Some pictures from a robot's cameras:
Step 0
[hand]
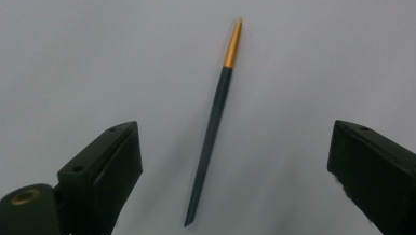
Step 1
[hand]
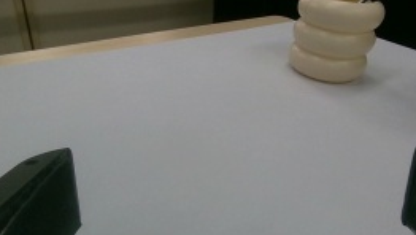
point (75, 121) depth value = 32 centimeters.
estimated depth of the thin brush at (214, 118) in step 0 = 16 centimeters.
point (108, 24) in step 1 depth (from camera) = 164 centimeters.
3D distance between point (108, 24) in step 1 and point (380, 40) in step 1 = 131 centimeters.
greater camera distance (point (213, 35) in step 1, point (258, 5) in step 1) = Point (258, 5) in step 1.
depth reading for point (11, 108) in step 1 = 33 centimeters.
